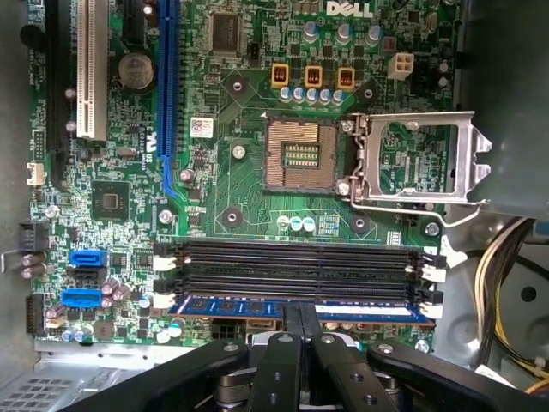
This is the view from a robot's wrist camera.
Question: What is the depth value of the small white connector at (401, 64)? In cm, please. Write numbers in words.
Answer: eighteen centimetres

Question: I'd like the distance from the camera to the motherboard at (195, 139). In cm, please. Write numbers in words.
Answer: twenty centimetres

